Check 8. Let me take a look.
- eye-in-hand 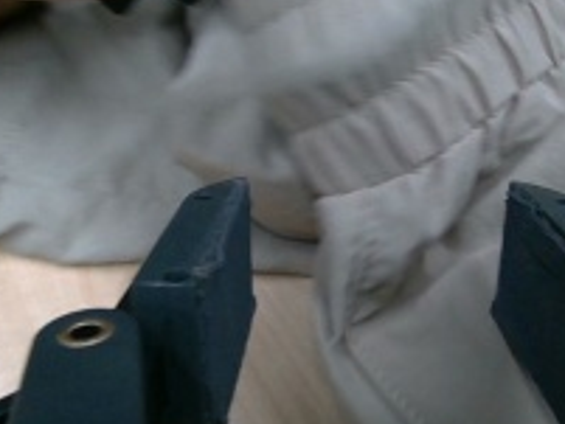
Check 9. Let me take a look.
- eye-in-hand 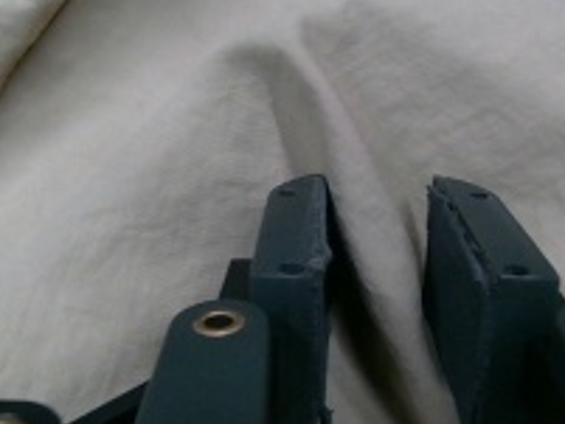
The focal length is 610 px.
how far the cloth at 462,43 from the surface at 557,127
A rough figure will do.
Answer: Approx. 1 in.
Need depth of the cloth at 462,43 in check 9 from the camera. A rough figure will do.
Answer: Approx. 5 in.
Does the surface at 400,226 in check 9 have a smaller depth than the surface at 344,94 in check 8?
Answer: Yes.
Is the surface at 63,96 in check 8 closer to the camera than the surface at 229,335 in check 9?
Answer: No.
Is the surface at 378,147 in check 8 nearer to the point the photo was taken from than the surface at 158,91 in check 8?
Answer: Yes.
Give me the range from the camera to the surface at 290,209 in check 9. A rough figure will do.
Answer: Approx. 4 in.
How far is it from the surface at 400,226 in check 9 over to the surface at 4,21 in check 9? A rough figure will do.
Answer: Approx. 5 in.
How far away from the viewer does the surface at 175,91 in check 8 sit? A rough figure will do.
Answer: Approx. 7 in.
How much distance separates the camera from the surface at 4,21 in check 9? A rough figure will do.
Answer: Approx. 7 in.
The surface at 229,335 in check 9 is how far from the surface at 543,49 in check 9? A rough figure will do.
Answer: Approx. 4 in.
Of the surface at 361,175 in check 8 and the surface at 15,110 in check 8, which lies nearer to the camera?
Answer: The surface at 361,175 in check 8.
